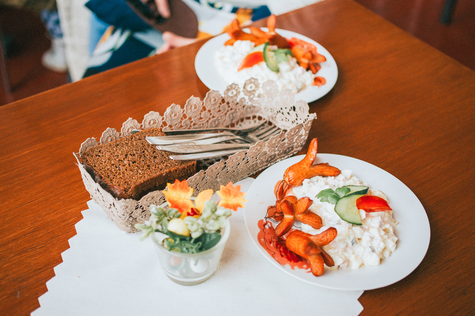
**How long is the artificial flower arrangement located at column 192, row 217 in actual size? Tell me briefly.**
Roughly 11.9cm at its longest.

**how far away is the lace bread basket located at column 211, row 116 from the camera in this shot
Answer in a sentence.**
The lace bread basket located at column 211, row 116 sits about 74.8cm away.

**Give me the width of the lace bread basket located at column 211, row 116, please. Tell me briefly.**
Somewhere near 13.0cm.

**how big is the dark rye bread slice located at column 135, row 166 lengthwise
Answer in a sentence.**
I'd guess 14.3cm.

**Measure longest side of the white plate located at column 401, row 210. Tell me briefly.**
Around 23.0cm long.

